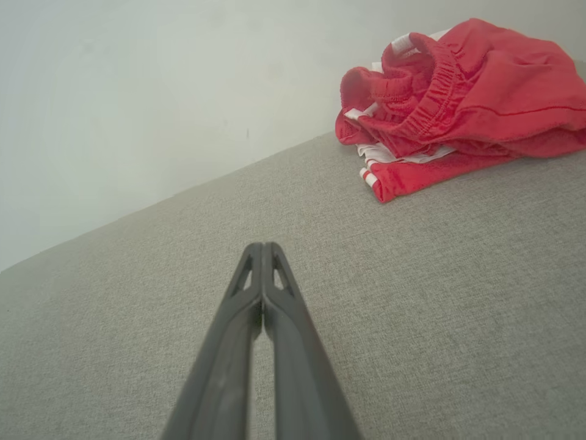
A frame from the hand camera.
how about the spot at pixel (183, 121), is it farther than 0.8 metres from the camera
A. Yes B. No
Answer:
B. No
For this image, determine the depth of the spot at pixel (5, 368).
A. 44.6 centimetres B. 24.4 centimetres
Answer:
B. 24.4 centimetres
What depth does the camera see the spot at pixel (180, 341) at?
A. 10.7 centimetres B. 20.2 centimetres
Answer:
B. 20.2 centimetres
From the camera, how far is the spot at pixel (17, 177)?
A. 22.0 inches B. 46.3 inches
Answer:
A. 22.0 inches
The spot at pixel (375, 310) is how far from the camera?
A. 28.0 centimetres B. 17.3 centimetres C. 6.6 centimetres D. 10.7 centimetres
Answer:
B. 17.3 centimetres
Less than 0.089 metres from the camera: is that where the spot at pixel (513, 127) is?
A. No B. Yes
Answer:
A. No
